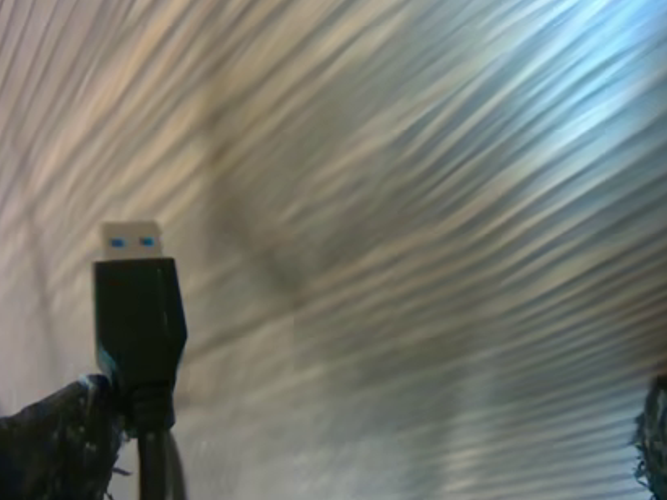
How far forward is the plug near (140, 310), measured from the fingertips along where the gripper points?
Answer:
The plug near (140, 310): 0.5 in.
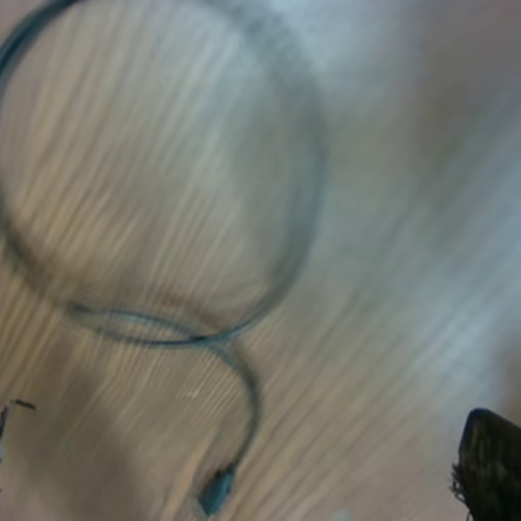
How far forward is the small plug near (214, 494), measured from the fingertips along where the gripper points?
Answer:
The small plug near (214, 494): 5.7 in.
